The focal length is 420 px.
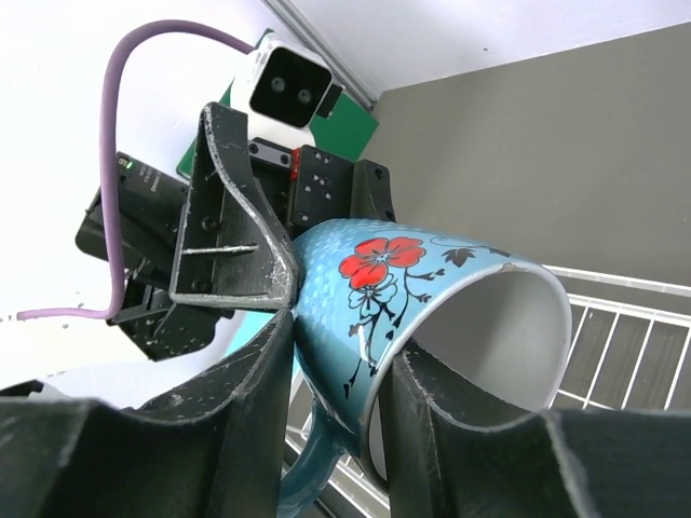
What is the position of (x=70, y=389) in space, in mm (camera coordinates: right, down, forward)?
(-496, 228, 755)

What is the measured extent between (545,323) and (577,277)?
1.196ft

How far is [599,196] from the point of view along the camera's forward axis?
1.590ft

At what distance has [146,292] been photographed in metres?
0.330

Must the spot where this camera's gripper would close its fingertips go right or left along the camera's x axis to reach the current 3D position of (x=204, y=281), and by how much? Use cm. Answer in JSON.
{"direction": "left", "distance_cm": 6.2}

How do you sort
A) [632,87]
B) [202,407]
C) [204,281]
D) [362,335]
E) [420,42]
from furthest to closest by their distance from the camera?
[420,42], [632,87], [204,281], [362,335], [202,407]

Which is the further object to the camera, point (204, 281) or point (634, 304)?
point (634, 304)

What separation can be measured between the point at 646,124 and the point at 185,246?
0.539 metres

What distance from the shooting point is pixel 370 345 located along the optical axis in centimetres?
11.1

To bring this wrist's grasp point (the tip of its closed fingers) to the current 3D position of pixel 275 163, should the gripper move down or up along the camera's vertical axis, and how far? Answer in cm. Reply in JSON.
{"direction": "up", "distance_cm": 7.7}

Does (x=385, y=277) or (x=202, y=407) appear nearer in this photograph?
(x=202, y=407)

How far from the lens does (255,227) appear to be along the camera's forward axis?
176mm

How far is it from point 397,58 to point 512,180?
40.9 cm

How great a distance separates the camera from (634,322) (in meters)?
0.399

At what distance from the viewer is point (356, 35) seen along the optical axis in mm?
835

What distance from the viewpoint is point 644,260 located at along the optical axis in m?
0.419

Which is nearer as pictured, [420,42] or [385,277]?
[385,277]

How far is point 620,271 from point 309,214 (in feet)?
1.172

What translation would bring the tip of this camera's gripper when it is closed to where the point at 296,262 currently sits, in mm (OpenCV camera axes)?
(-14, -20, 2)

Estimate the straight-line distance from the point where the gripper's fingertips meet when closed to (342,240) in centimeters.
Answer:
2.9

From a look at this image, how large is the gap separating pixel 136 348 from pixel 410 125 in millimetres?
657

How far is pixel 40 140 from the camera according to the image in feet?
2.192

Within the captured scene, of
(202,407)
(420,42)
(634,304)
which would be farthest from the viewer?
(420,42)

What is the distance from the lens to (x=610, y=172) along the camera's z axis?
19.28 inches

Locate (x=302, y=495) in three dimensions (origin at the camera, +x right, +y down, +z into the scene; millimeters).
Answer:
(-12, 67, 121)

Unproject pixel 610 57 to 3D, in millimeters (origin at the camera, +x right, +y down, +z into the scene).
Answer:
(361, -279, 569)
